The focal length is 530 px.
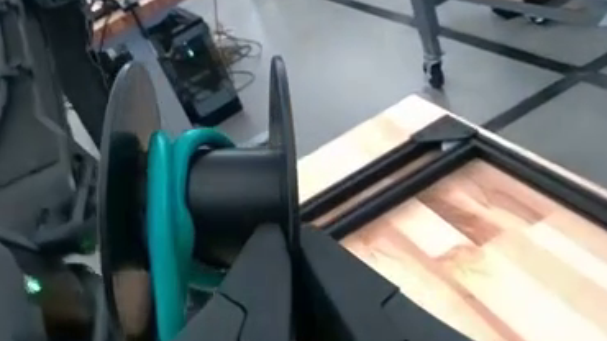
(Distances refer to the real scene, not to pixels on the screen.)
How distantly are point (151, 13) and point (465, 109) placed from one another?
1.250 metres

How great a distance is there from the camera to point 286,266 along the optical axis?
3.31 inches

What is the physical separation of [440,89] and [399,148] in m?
1.669

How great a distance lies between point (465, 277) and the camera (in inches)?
21.90

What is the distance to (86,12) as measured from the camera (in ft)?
1.447

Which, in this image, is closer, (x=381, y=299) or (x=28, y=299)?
(x=381, y=299)

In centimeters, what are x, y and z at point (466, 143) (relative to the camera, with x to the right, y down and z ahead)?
(20.0, -3.4, 68.7)

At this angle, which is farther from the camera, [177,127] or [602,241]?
[177,127]

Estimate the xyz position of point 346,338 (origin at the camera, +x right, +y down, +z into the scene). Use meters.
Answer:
(0.005, 0.021, 0.068)

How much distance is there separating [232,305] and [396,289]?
0.080ft

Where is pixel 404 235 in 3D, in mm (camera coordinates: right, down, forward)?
(113, 74, 627)

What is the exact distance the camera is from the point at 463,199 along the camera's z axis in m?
0.642

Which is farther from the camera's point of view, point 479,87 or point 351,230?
point 479,87

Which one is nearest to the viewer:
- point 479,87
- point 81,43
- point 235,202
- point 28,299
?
point 235,202

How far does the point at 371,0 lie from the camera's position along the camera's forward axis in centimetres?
331.1

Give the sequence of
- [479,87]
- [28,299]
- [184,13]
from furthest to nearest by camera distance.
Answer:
[184,13] > [479,87] > [28,299]

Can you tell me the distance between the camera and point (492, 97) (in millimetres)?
2134

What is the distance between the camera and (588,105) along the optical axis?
1.923 metres

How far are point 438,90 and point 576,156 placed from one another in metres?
0.674

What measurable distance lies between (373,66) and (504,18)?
0.633 m

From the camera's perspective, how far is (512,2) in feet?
5.704

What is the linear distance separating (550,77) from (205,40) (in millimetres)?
1484

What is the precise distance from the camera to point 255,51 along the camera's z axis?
130.14 inches
